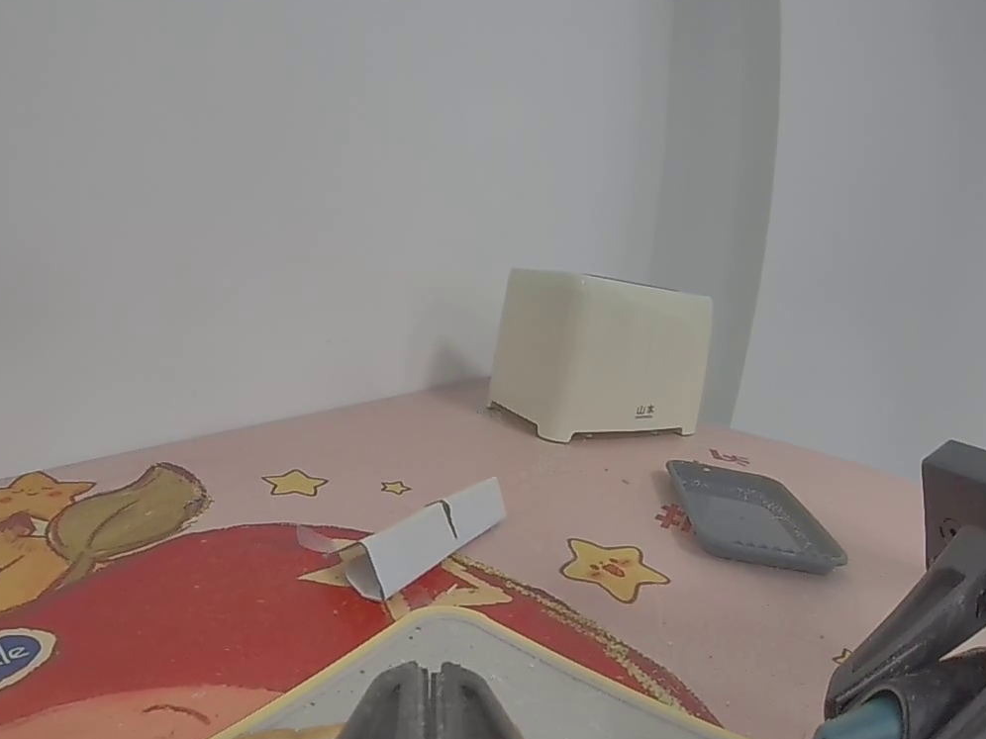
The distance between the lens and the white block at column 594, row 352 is 47.0 cm.
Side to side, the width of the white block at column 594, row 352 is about 14.8 cm.
